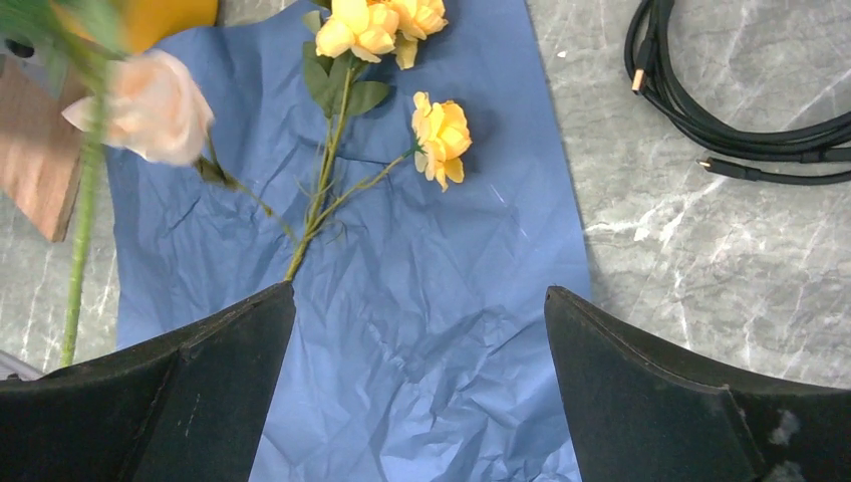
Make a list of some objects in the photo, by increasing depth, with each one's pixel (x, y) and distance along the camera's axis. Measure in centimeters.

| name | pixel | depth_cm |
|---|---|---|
| black cable | [646, 49] | 26.3 |
| yellow artificial flower | [362, 27] | 29.4 |
| yellow artificial flower | [442, 132] | 29.9 |
| blue wrapping sheet | [417, 350] | 35.2 |
| wooden board | [40, 166] | 56.6 |

